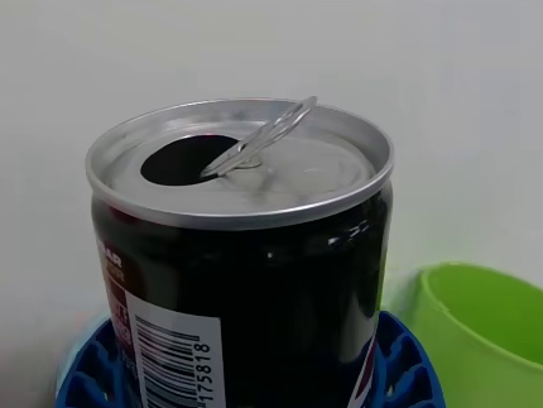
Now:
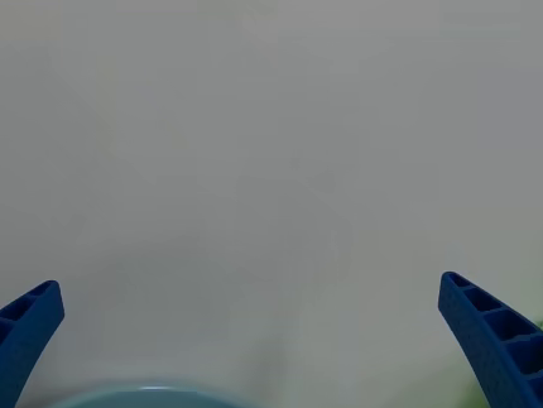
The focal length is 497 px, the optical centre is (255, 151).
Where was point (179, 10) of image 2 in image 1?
[212, 54]
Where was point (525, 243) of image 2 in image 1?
[404, 203]
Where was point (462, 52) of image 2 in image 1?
[361, 80]
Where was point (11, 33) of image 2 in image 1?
[124, 65]
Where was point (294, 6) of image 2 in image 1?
[271, 53]
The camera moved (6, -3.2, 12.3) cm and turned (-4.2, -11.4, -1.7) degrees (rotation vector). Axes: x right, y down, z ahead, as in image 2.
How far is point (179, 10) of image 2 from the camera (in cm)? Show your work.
In image 1: (212, 54)
Lens distortion: small
Without the rotation = (212, 54) rotated by (4.2, 11.4, 1.7) degrees = (315, 15)
Parallax in x = 315 − 179 = 136 px
Pixels from centre = 315 − 255 = 60 px
Depth = (focal length × move right − pixels from centre × move ahead) ÷ parallax = (497 × 6 − 60 × 12.3) ÷ 136 = (2982 − 738) ÷ 136 = 2244 ÷ 136 = 16.5 cm
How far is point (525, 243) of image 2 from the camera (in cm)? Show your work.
In image 1: (404, 203)
Lens distortion: small
Without the rotation = (404, 203) rotated by (4.2, 11.4, 1.7) degrees = (518, 175)
Parallax in y = 175 − 243 = -68 px
Pixels from centre = 175 − 151 = 24 px
Depth = (focal length × move down − pixels from centre × move ahead) ÷ parallax = (497 × (-3.2) − 24 × 12.3) ÷ (-68) = (-1590.4 − 295.2) ÷ (-68) = -1885.6 ÷ (-68) = 27.7 cm
